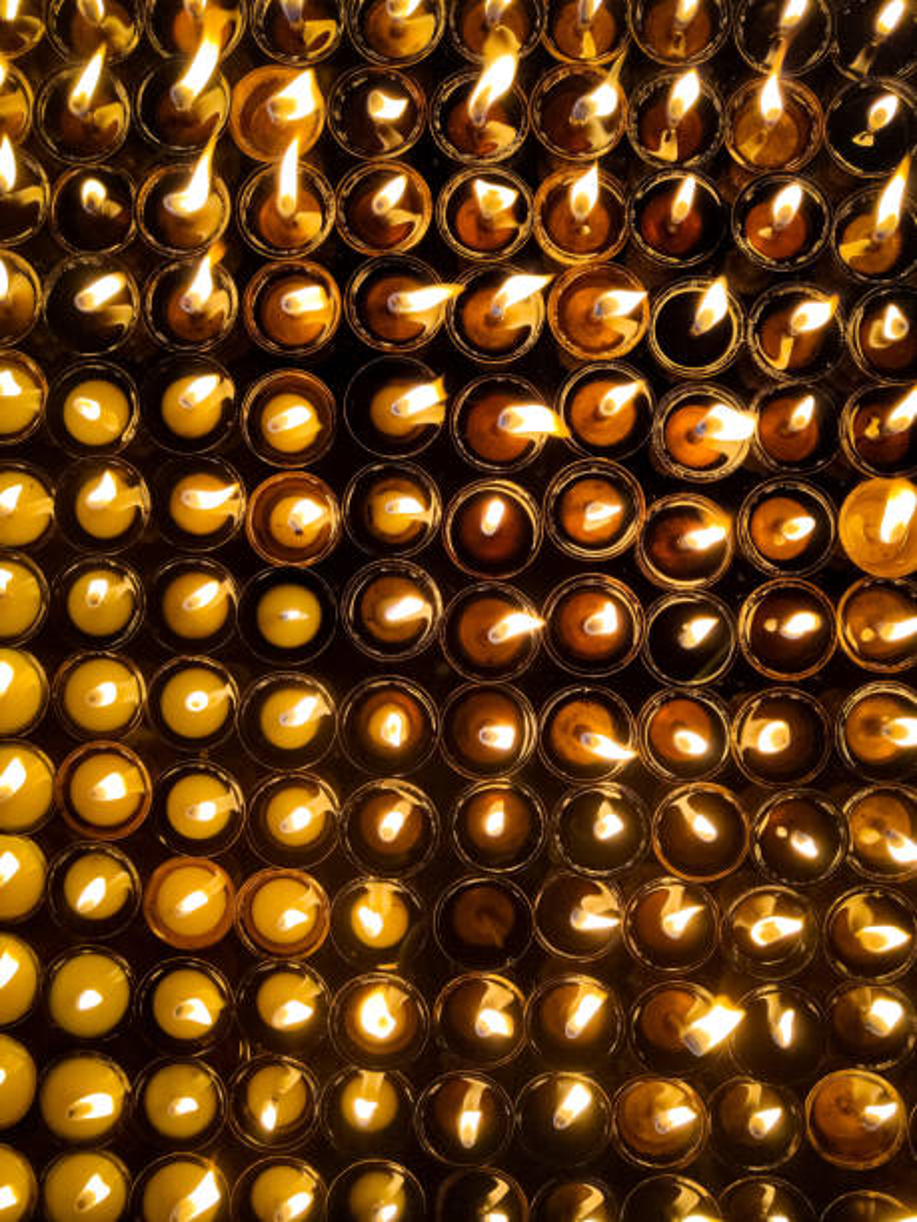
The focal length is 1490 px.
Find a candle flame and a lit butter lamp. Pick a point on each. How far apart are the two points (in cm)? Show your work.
Candle flame: at (892, 204), depth ≈ 78.6 cm
Lit butter lamp: at (482, 108), depth ≈ 78.0 cm
Offset across the image ≈ 22.2 cm
Depth offset = 78.6 - 78.0 = 0.6 cm
Distance = √(offset across the image² + depth offset²) = √(22.2² + 0.6²) = 22.2 cm
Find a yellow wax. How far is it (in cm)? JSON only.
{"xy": [82, 1097], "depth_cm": 77.5}
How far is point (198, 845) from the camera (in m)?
0.782
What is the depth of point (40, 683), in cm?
78.2
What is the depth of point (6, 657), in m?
0.784
